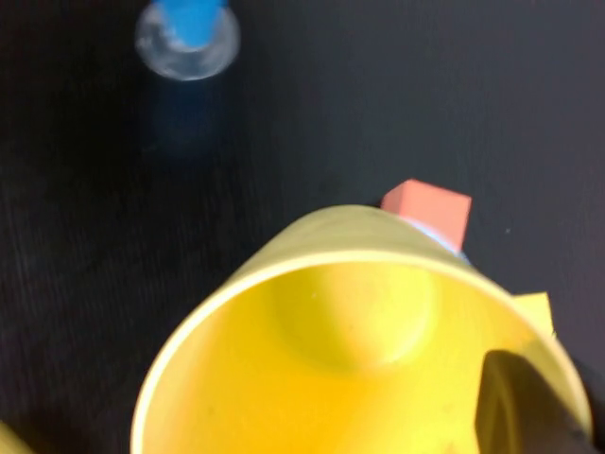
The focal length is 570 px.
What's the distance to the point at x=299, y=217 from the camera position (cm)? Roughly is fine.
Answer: 30 centimetres
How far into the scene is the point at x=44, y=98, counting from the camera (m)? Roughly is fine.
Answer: 0.29 metres
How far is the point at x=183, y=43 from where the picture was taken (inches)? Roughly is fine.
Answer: 12 inches
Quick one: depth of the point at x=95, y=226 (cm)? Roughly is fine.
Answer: 28 centimetres
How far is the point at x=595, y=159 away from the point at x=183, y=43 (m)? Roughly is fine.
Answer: 0.25 metres
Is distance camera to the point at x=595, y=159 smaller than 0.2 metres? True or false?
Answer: false
